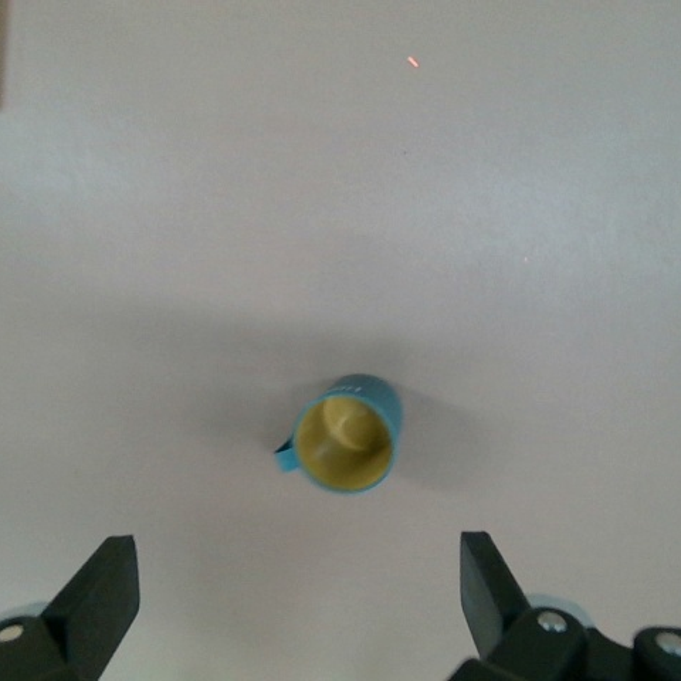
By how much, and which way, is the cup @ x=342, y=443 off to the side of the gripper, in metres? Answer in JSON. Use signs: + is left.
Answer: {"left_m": -0.02}
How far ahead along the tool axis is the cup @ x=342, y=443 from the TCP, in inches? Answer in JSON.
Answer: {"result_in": 13}
